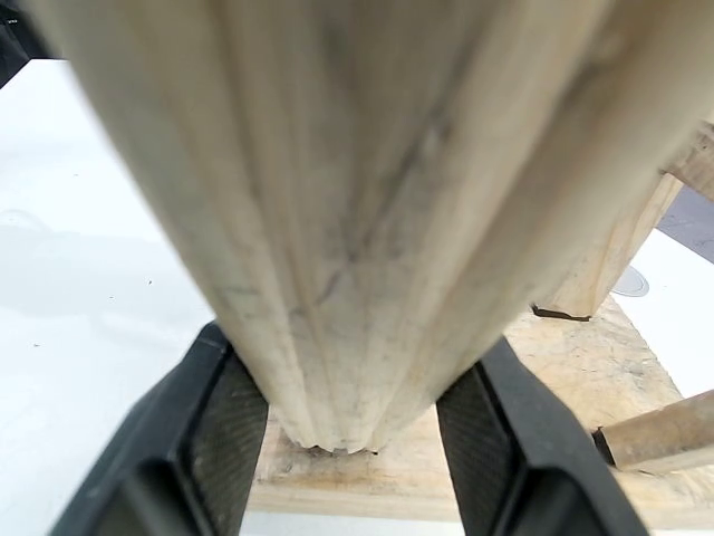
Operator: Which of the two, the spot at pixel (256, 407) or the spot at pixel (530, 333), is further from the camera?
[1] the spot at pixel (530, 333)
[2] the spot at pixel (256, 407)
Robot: 1
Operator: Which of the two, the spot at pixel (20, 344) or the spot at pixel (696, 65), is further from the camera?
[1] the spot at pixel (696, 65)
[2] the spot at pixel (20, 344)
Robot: 2
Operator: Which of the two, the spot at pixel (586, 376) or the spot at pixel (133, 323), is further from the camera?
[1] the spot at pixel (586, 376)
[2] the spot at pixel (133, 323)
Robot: 2
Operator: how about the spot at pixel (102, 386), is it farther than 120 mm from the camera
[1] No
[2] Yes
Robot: 2
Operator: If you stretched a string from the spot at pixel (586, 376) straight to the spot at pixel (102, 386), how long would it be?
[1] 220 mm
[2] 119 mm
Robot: 1
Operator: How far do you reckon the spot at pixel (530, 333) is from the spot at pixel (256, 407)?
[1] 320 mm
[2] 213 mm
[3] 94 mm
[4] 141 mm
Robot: 4
